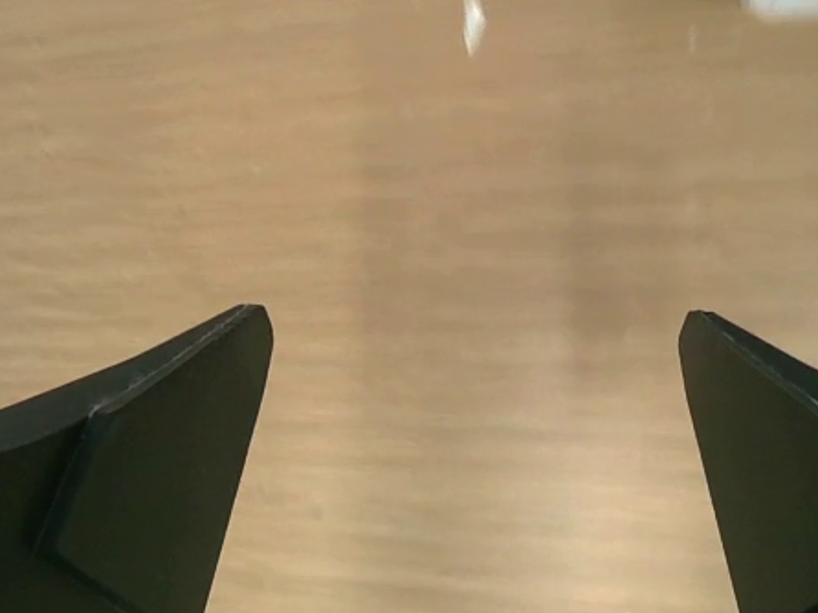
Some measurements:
How far would the fingers have to move in a straight line to touch the small white scrap at x=474, y=15 in inches? Leave out the unit.
11.2
